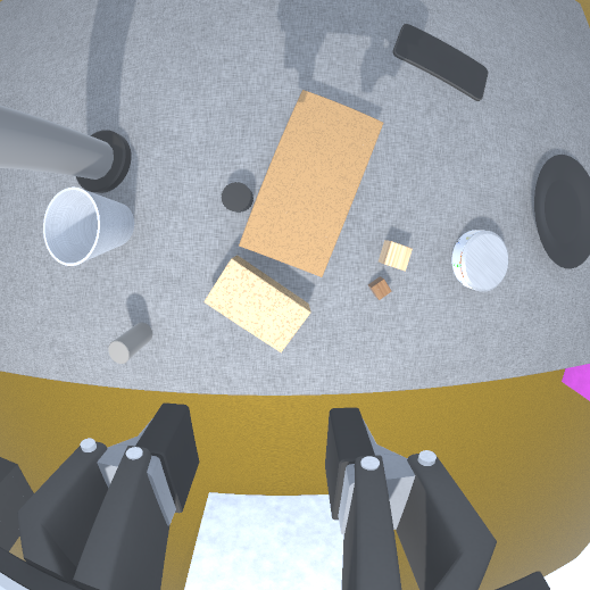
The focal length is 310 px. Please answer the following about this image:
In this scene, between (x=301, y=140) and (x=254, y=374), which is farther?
(x=254, y=374)

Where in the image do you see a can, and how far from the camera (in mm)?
(480, 259), 369 mm

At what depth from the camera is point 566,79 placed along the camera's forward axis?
331 mm

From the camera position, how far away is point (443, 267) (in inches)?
15.99

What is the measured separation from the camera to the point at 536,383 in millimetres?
1334

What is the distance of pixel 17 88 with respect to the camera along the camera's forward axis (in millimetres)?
316

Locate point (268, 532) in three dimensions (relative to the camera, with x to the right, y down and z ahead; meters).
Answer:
(-0.122, 1.116, 1.175)

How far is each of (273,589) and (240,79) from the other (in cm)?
156.1

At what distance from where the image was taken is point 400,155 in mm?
373

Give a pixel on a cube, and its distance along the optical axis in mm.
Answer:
[380,288], 390 mm

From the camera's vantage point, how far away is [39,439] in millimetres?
1359

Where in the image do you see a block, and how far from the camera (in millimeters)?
[395,255], 371 millimeters

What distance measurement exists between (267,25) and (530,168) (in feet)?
1.479

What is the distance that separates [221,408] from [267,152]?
119.3cm

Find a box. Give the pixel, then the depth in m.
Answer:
[258,304], 0.366 m

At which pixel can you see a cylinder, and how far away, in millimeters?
(130, 342), 351 millimeters

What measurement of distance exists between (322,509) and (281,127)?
162.1cm

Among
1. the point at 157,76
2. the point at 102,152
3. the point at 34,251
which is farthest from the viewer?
the point at 34,251

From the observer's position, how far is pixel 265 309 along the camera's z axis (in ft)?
1.205

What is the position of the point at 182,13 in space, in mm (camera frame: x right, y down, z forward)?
(-167, -425, 314)

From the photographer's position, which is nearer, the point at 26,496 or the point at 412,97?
the point at 412,97

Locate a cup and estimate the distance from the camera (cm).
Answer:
(81, 225), 34.1 cm

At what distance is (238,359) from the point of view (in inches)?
16.86
